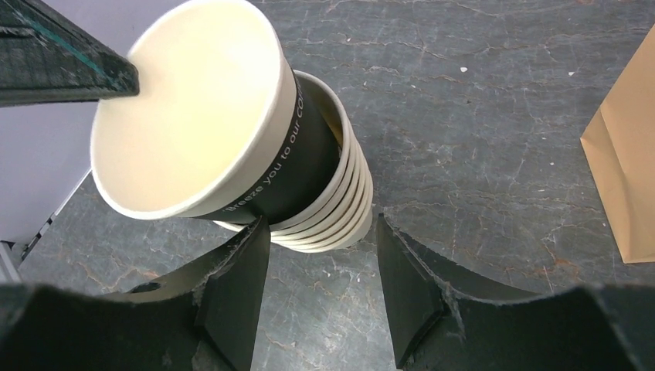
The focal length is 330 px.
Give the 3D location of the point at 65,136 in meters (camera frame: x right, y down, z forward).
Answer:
(-0.454, -0.087, 0.576)

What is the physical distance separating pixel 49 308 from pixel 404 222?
31.1 centimetres

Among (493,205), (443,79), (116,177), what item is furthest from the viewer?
(443,79)

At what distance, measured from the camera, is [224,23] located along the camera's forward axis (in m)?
0.14

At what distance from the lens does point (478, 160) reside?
0.32 meters

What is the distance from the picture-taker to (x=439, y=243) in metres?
0.31

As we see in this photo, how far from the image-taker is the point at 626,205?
0.24 m

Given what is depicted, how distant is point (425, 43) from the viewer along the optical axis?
393 millimetres

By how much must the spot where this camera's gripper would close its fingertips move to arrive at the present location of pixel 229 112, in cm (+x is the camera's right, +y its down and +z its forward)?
(-4.5, -5.3, 1.2)

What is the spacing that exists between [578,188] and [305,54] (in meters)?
0.35

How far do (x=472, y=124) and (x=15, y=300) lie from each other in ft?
1.18

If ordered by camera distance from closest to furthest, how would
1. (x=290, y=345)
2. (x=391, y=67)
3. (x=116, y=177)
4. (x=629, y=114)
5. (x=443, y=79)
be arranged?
1. (x=116, y=177)
2. (x=629, y=114)
3. (x=290, y=345)
4. (x=443, y=79)
5. (x=391, y=67)

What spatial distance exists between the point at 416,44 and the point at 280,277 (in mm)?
312

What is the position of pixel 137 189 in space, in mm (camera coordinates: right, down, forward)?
(-73, 1, 129)

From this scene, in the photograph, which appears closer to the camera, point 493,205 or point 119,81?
point 119,81

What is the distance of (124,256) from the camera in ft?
1.48

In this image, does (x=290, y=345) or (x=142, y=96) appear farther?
(x=290, y=345)

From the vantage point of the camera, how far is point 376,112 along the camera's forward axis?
38.5cm

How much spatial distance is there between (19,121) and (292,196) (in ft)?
2.00

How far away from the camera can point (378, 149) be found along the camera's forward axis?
36.6 cm

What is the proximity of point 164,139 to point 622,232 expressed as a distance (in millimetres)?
319

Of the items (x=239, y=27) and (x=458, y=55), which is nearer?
(x=239, y=27)

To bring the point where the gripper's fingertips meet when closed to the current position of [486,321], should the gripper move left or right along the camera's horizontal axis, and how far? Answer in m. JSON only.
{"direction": "right", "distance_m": 0.025}

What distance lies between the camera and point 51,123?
0.55 m

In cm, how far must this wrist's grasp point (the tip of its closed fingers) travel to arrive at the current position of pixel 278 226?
2.4

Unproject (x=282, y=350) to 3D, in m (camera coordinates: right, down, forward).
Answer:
(-0.043, 0.161, 0.327)

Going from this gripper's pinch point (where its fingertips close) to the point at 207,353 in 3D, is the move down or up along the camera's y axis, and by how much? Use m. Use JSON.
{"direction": "down", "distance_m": 0.020}
